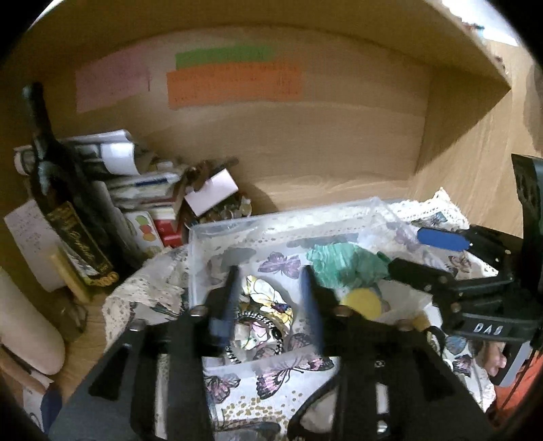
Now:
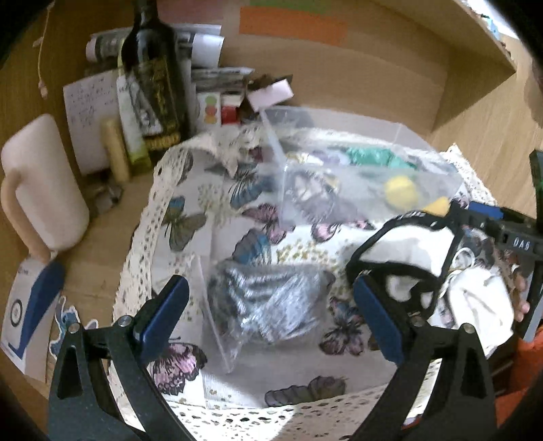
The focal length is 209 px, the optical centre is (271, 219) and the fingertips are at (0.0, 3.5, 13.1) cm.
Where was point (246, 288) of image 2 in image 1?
out of view
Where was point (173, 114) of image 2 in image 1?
[102, 255]
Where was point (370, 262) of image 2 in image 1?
[307, 432]
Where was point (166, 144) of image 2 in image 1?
[106, 283]
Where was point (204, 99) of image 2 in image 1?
[135, 219]
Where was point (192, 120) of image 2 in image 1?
[130, 241]
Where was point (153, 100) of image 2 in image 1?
[77, 249]
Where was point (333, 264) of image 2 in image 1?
[279, 415]
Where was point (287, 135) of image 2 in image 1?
[236, 241]
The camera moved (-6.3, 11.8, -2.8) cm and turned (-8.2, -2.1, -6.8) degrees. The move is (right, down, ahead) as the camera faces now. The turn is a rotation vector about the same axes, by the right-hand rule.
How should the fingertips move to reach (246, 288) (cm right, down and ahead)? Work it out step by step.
In image 1: out of view, so can't triangulate
Depth ~ 11.7 cm
Right of the camera ~ -1.4 cm
Down from the camera ~ 4.1 cm
From the fingertips = (right, down, depth) - fingertips = (-1.4, 4.1, 11.7) - (0.0, 3.5, 13.1) = (-1.4, 0.6, -1.4) cm
If I closed now, would that point be between the fingertips? yes
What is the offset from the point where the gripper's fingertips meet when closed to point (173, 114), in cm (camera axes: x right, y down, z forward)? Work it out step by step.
In image 1: (102, 255)
Lens distortion: too large to triangulate
Depth ~ 20.4 cm
Right of the camera ~ -11.4 cm
Down from the camera ~ -12.4 cm
From the fingertips = (right, down, depth) - fingertips = (-11.4, -12.4, 20.4) - (0.0, 3.5, 13.1) = (-11.4, -15.9, 7.3) cm
If I closed now, would that point be between the fingertips? no
